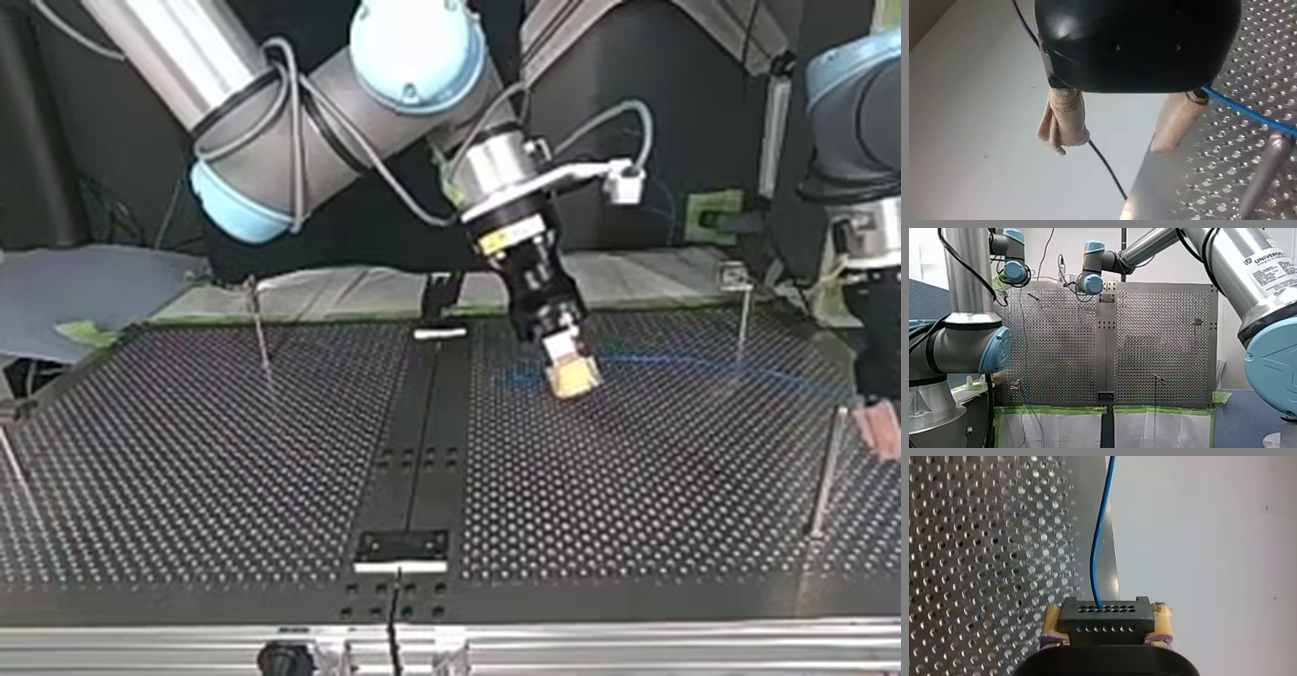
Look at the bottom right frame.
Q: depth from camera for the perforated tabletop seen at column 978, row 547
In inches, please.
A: approx. 13.3 in
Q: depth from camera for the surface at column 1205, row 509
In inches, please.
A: approx. 44.7 in
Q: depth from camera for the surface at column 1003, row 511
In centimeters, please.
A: approx. 34.3 cm
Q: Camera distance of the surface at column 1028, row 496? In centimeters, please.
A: approx. 35.1 cm
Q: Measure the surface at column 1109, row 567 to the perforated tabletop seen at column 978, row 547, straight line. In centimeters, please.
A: approx. 16.7 cm
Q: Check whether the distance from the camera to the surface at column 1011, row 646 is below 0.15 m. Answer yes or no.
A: no
